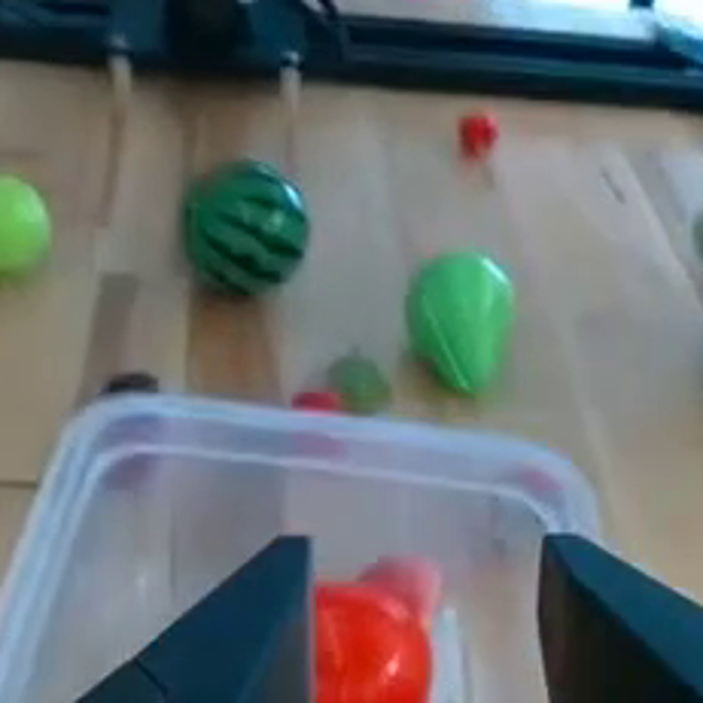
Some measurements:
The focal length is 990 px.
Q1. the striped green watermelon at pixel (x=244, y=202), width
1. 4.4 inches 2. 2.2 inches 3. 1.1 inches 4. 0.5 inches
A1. 2

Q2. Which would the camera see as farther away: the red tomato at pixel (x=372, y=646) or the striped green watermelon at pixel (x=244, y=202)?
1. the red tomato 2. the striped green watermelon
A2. 2

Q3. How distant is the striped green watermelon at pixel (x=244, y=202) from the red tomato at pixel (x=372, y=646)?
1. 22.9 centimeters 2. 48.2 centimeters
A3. 1

